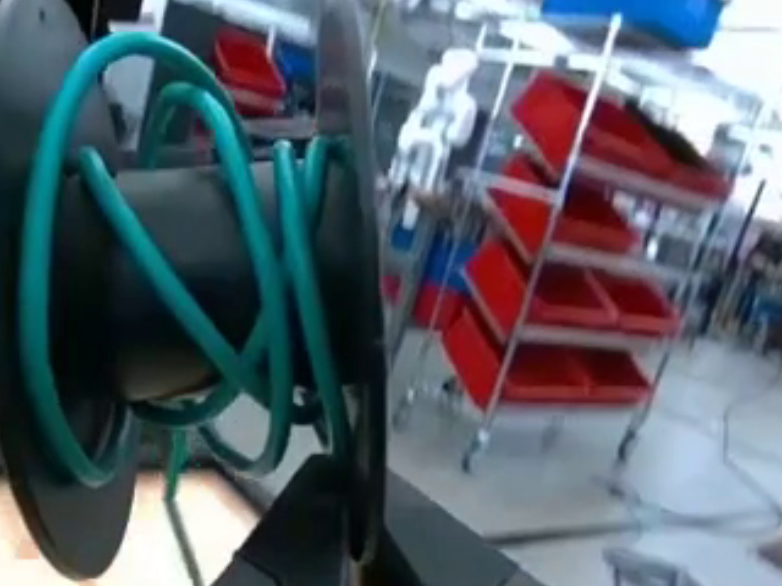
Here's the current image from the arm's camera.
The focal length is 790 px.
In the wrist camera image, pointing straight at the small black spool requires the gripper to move up.
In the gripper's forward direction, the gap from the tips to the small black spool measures 1.3 cm.
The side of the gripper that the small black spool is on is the left.
